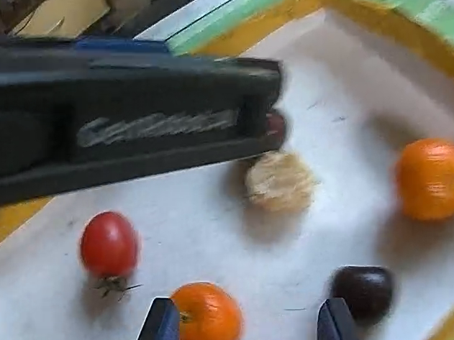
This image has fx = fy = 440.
In OpenGL-style texture coordinates with v = 0 at the bottom of the image, which has the greater v, the peeled fruit at <280, 180> or the tomato at <109, 241>?
the peeled fruit
To slide the peeled fruit at <280, 180> toward the tomato at <109, 241>, which way should I push it, left or right, from the camera's view?
left
Suppose the robot picks up the dark fruit at <362, 292>, then the tomato at <109, 241>. Which way does its hand move between the picks, right or left?
left
If you guide a person sharing the camera's view toward the dark fruit at <362, 292> by clock directions, with 12 straight ahead, is it closer to 3 o'clock or 9 o'clock?
3 o'clock
